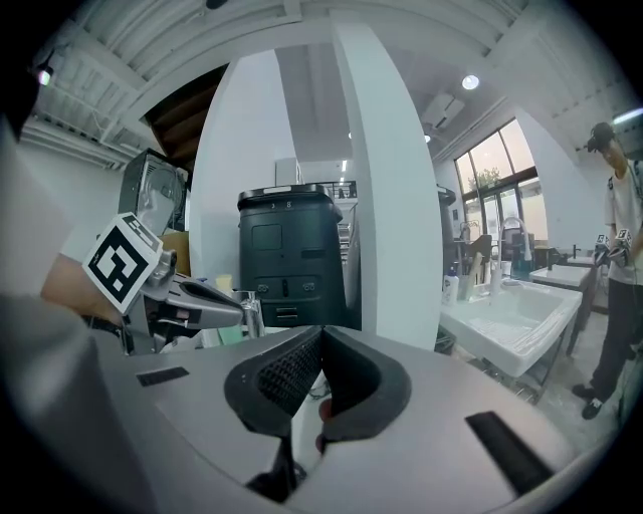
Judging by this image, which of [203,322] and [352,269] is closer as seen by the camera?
[203,322]

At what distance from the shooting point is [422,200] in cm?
37.3

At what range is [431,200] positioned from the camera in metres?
0.372

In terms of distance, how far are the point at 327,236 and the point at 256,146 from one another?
126.0cm

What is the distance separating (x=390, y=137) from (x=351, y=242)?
2.594ft

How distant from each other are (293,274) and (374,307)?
418 mm

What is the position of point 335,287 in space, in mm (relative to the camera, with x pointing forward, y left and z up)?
(761, -62, -181)

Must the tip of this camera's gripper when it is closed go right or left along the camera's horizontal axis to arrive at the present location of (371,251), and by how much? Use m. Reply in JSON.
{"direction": "right", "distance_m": 0.152}

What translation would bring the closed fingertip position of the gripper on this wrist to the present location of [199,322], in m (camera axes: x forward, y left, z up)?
(0.031, 0.135, -0.028)

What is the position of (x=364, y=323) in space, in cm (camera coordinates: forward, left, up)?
(57.7, -16.9, -29.4)

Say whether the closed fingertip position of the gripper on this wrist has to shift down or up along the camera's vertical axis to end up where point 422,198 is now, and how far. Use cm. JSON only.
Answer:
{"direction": "up", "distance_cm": 20.6}

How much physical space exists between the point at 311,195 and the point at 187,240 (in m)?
0.721

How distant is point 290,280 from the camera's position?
715 millimetres

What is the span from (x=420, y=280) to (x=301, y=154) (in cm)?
528.2

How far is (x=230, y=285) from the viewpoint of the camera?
397mm

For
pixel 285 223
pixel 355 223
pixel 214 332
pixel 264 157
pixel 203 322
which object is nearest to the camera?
pixel 203 322

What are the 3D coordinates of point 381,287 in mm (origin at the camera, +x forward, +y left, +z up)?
(388, -157, -96)

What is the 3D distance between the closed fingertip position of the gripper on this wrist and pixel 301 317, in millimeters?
673

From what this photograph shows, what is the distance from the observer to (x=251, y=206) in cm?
72.4

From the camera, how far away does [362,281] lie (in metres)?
0.610

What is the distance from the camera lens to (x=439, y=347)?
668mm

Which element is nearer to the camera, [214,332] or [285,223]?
[214,332]

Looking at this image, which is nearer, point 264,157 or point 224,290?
point 224,290

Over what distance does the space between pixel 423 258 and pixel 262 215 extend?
0.702 metres

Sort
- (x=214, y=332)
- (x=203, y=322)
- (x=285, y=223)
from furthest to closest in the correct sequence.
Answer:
(x=285, y=223) → (x=214, y=332) → (x=203, y=322)

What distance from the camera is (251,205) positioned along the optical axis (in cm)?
72.3

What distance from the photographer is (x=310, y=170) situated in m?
5.057
